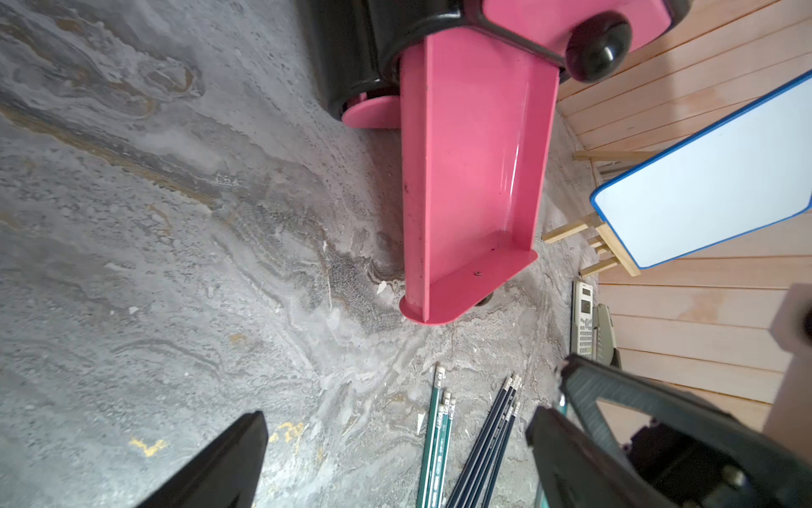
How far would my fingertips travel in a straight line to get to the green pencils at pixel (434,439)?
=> 21.7 cm
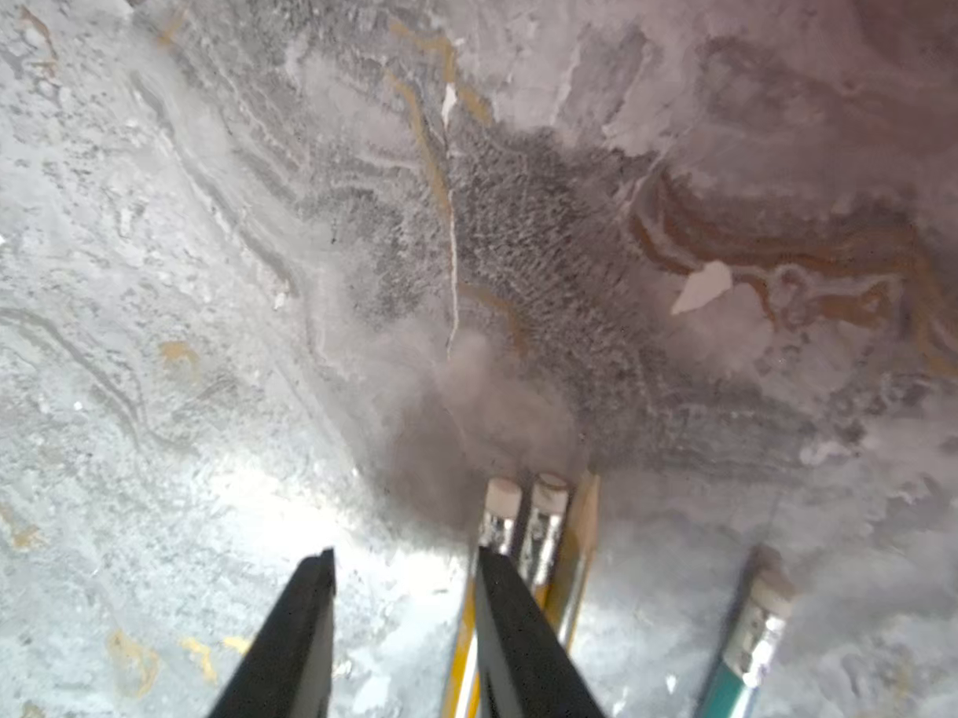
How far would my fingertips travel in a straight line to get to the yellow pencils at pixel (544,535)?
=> 3.4 cm
